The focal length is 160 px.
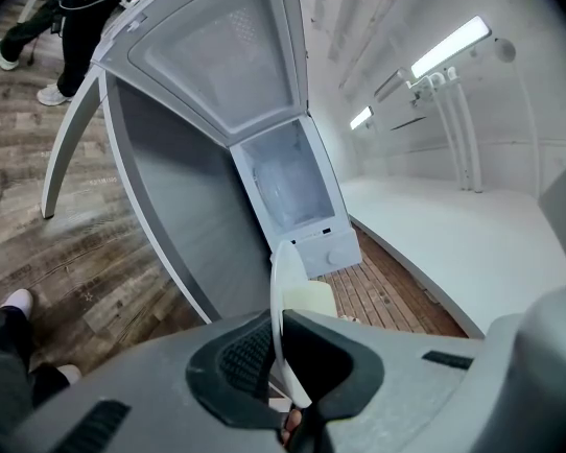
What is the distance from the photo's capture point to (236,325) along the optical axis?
0.252ft

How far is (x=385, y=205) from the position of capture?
177.7 cm

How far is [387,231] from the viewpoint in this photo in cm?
124.3

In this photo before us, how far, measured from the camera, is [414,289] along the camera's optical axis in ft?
2.481

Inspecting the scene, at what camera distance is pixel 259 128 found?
0.373 meters

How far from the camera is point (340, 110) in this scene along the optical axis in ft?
13.056

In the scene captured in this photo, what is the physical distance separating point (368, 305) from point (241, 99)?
1.086 m

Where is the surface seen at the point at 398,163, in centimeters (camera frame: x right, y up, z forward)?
(239.7, 132.6, 278.9)

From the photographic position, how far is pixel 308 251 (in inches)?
16.48

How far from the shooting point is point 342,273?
1186mm

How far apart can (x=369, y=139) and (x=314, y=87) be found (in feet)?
7.635

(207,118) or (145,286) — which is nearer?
(207,118)

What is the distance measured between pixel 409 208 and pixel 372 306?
1243 mm

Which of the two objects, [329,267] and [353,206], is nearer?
[329,267]

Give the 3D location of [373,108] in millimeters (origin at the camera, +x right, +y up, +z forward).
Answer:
(1829, 2398, 2548)

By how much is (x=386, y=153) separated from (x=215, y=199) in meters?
4.004

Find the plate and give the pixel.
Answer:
[281,301]

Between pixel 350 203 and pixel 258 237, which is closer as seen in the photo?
pixel 258 237
